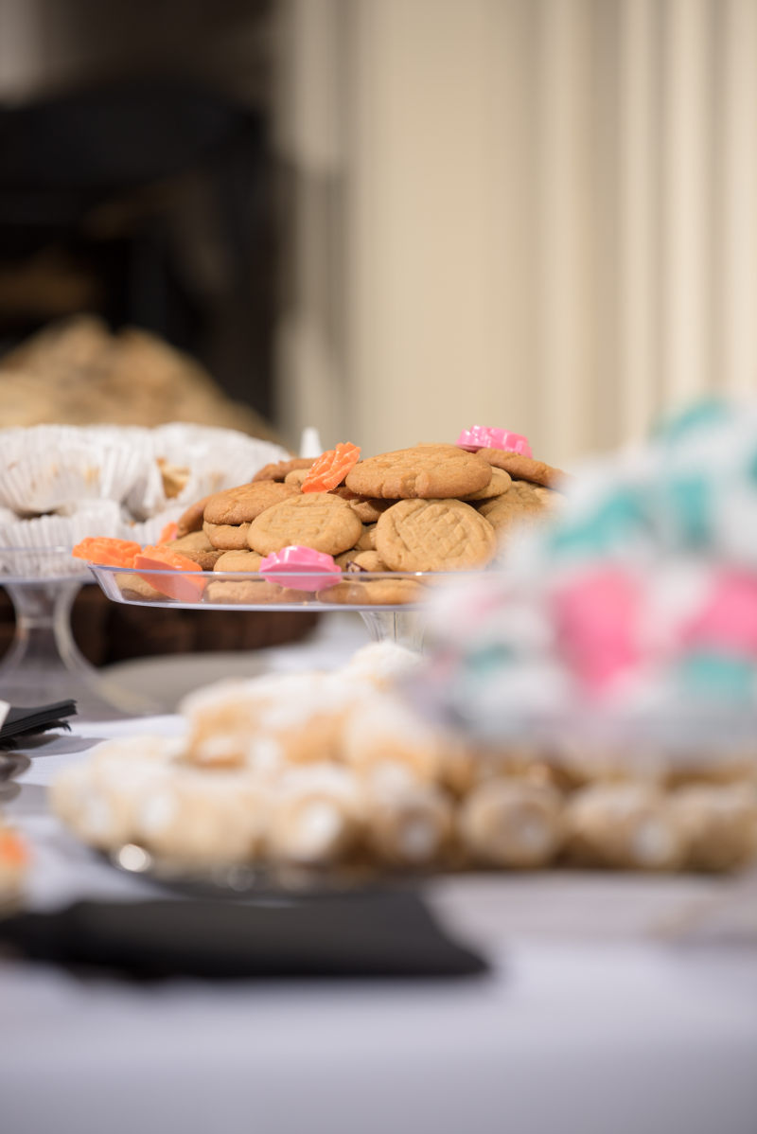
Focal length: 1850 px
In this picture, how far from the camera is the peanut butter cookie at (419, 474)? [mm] ~968 mm
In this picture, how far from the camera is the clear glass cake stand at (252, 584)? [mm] ~927 mm
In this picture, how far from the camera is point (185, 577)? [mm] ~930 mm
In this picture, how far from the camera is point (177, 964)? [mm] ~634 mm
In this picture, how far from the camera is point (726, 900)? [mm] ~677 mm
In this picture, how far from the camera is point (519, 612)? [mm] ~649 mm
